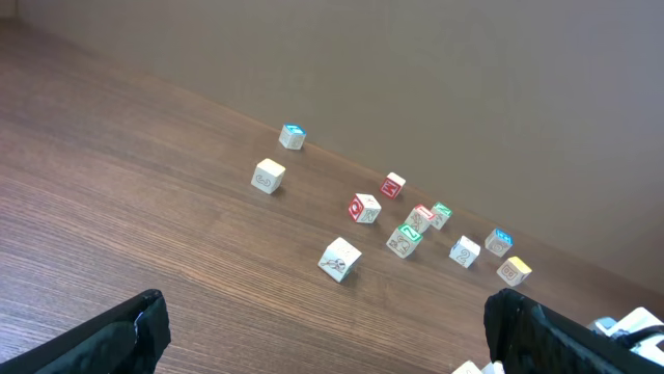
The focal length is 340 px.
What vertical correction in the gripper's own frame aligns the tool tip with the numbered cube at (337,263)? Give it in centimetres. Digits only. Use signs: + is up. -15.0
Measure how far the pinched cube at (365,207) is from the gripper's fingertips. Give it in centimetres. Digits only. 35.8
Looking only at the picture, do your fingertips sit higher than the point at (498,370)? yes
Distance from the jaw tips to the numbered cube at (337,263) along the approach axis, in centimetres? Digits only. 20.6
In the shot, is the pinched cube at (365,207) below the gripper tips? no
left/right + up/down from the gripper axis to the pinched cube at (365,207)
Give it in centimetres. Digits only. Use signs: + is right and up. 4.3, -14.9
